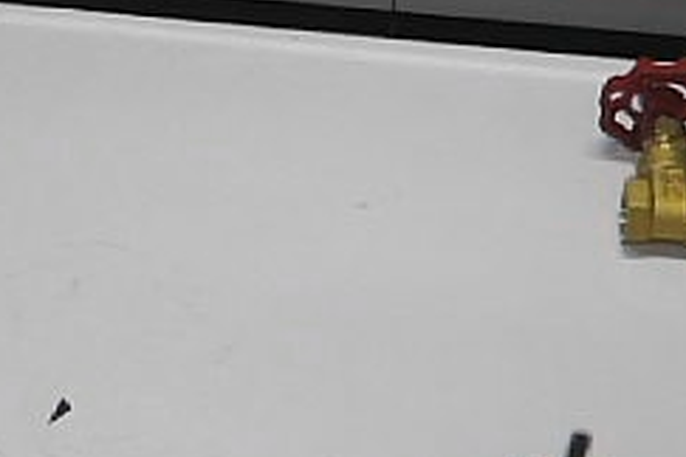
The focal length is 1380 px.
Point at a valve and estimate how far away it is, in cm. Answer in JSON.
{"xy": [664, 108], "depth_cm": 54.4}
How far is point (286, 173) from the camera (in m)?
0.535
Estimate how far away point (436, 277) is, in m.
0.500
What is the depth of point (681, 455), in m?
0.448
